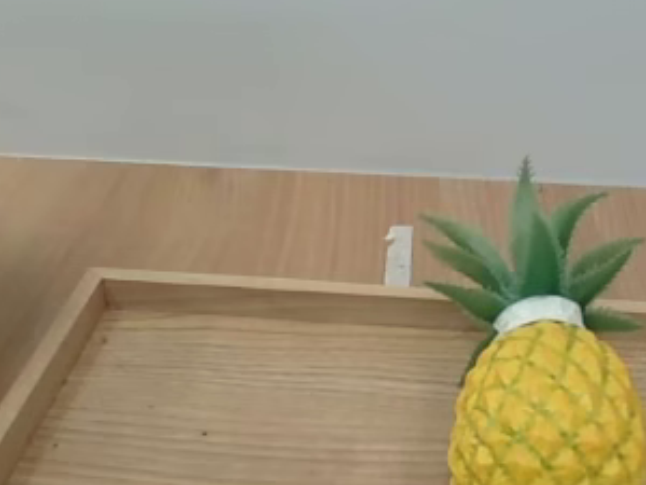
The distance between the camera and the wooden tray seen at 209,438 comes out to 11.6 inches.
The depth at the pineapple seen at 550,438 is 8.6 inches.
Point 240,44 lies at roughly 18.1 inches from the camera.
